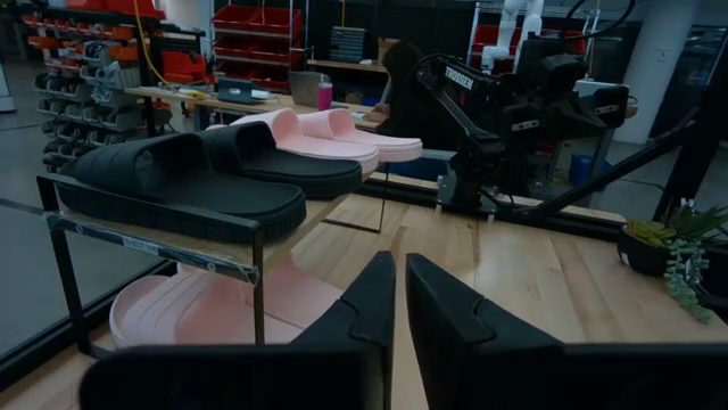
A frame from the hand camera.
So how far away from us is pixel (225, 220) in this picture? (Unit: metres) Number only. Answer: 0.262
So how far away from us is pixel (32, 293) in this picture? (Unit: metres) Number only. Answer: 1.684
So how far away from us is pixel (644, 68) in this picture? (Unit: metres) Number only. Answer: 4.648
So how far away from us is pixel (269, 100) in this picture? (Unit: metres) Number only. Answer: 2.502
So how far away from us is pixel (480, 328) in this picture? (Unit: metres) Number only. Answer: 0.063
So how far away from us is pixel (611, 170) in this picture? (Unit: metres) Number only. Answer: 0.684
